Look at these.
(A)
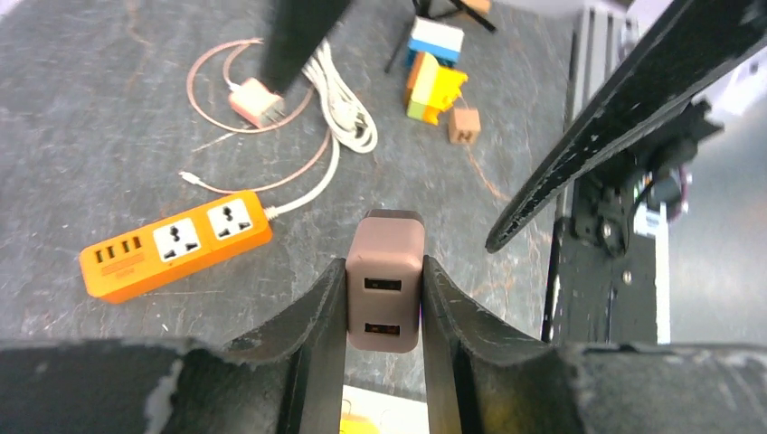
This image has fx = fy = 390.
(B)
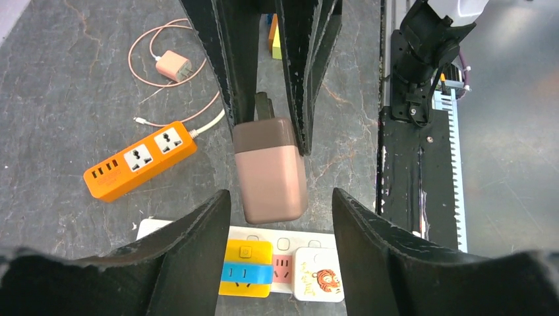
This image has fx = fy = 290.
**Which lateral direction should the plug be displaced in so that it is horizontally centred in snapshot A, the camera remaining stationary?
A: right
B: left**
A

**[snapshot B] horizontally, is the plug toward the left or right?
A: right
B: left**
B

